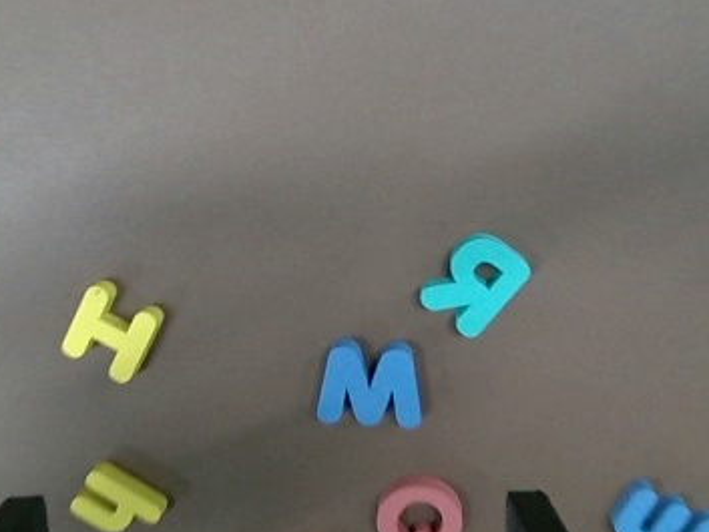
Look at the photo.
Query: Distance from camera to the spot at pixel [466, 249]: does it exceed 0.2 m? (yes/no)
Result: Yes.
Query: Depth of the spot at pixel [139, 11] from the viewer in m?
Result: 0.262 m.
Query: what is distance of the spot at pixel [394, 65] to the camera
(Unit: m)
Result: 0.261 m.
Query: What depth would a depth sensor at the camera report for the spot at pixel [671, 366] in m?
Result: 0.286 m.
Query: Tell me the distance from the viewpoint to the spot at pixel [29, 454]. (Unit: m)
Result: 0.318 m.
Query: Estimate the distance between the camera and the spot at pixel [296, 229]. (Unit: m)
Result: 0.281 m.
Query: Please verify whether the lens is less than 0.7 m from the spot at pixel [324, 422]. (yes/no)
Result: Yes.
